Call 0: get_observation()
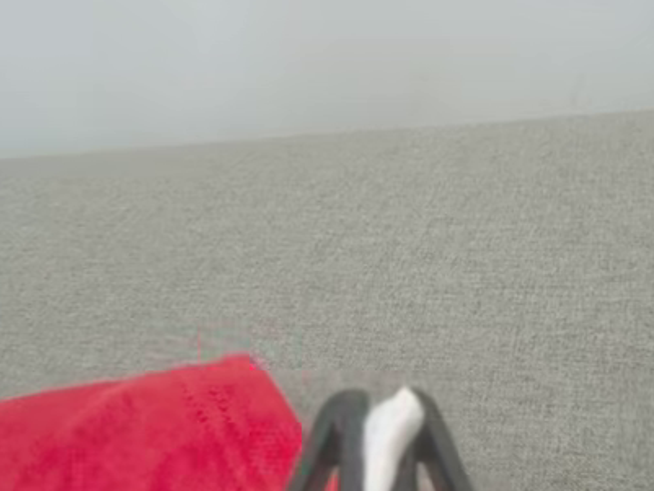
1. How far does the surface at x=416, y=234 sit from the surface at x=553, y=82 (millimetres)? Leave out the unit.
243
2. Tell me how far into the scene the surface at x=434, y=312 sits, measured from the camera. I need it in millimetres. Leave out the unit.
234
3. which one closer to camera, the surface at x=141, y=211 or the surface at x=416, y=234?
surface at x=416, y=234
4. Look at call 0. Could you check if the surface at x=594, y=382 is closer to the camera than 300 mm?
Yes.
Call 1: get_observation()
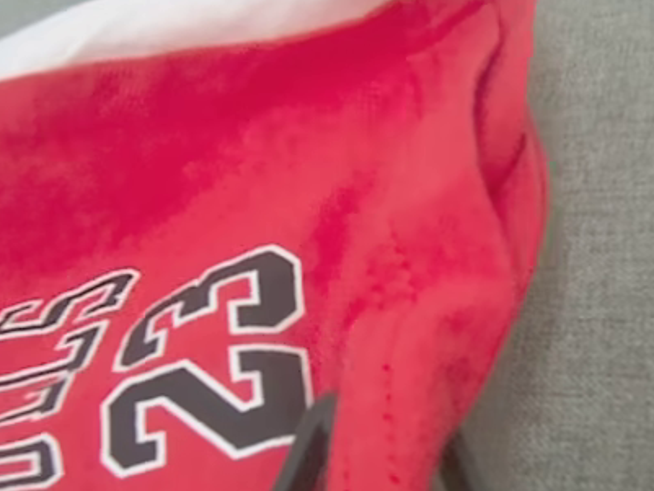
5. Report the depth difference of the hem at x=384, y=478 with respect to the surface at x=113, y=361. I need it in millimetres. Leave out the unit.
-45
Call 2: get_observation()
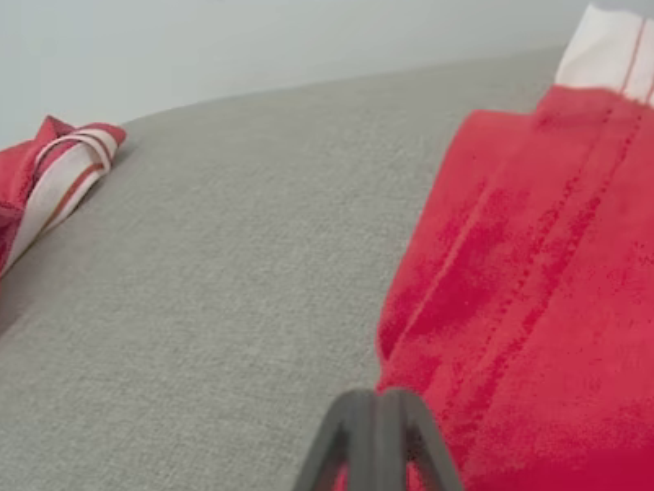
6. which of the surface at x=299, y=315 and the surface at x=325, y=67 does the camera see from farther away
surface at x=325, y=67
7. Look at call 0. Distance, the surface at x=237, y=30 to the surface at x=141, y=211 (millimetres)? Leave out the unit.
218
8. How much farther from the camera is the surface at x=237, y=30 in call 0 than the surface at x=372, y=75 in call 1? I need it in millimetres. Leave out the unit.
384
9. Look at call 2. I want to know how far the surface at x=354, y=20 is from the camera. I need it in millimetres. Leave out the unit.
580
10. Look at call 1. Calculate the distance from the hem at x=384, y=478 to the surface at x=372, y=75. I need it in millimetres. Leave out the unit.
81
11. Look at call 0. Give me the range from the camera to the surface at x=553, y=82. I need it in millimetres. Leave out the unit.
473
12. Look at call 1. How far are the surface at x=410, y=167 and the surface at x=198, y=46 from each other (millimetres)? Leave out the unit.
44
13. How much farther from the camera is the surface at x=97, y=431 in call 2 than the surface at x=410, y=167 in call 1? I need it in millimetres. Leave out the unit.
138
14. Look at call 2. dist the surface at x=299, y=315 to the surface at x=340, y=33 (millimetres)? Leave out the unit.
384
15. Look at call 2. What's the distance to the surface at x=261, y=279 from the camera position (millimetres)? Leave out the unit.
279
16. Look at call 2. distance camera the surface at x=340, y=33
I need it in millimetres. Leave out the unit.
594
